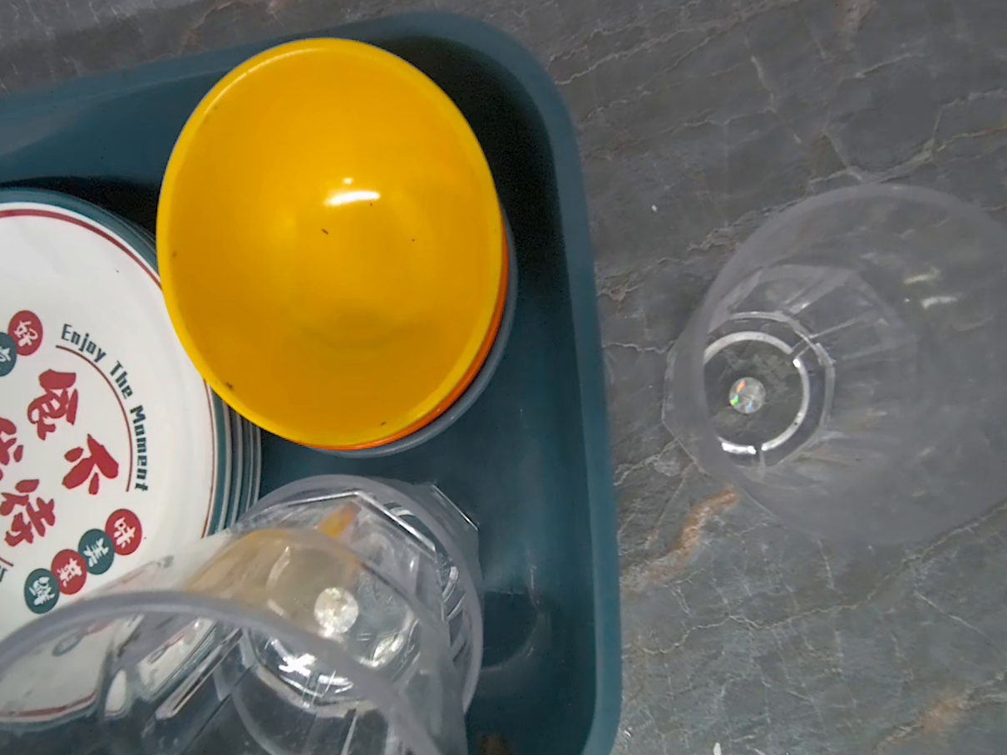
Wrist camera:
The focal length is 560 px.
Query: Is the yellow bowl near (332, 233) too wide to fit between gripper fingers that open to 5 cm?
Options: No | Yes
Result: Yes
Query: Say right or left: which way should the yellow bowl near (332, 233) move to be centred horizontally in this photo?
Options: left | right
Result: right
